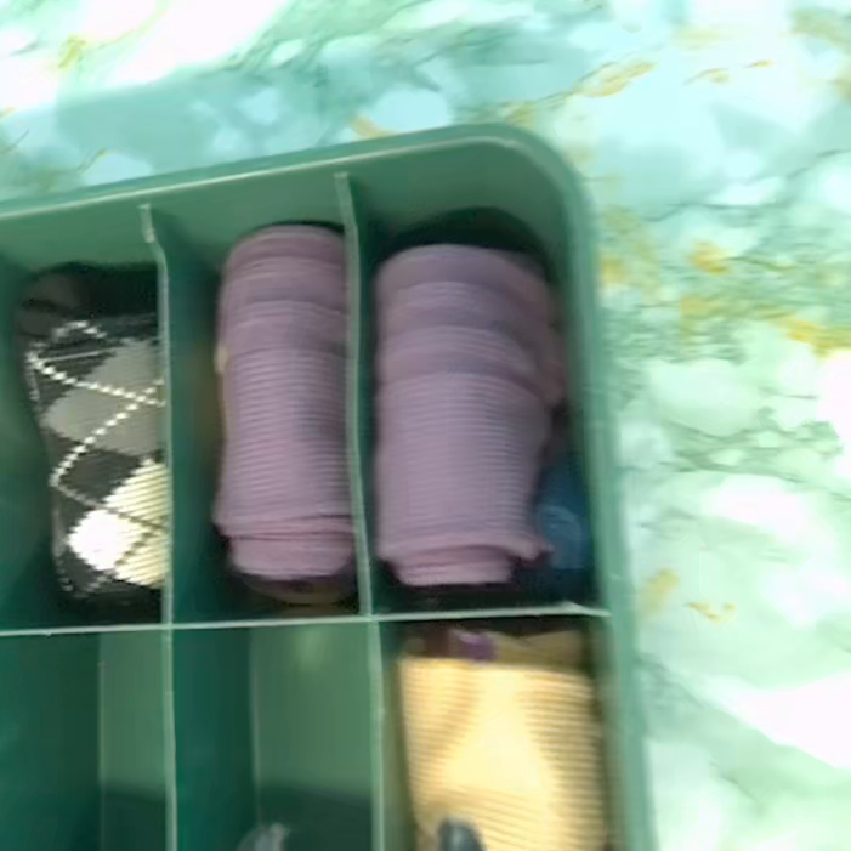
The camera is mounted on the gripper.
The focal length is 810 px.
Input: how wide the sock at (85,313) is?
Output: 1.4 in
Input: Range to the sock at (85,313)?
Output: 10.3 in
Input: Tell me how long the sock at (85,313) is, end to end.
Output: 4.0 in
